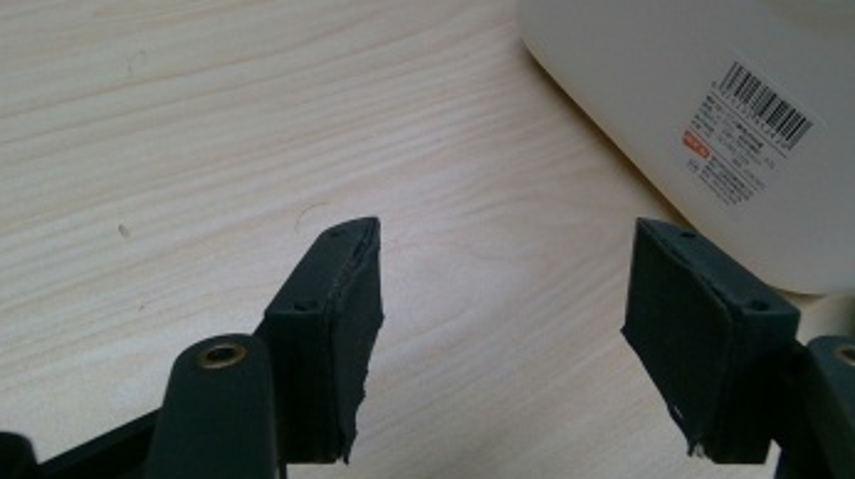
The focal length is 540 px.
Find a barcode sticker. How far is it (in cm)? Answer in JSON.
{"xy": [747, 129], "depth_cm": 13.7}
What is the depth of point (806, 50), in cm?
11.6
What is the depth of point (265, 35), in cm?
22.3
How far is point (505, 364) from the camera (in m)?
0.152
